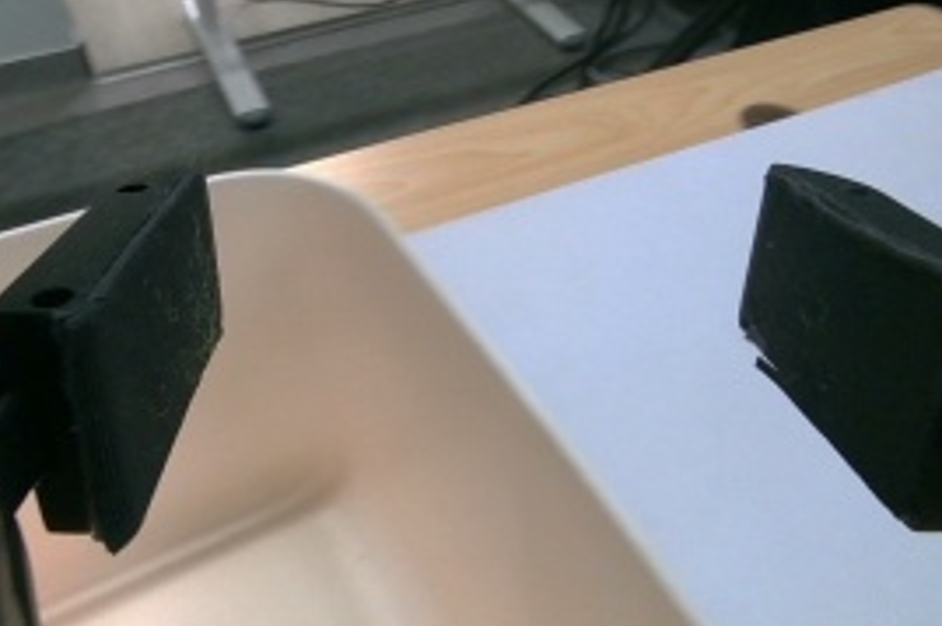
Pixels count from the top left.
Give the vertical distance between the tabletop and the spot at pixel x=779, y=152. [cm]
1.6

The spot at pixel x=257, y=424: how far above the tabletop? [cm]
5.2

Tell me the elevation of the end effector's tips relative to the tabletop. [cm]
19.2

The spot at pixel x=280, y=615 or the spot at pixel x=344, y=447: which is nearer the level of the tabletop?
spot at pixel x=280, y=615

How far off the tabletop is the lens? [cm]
26.2

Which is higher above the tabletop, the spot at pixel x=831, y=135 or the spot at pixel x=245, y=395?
spot at pixel x=245, y=395

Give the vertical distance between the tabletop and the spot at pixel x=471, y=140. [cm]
0.0

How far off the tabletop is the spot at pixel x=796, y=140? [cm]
1.7

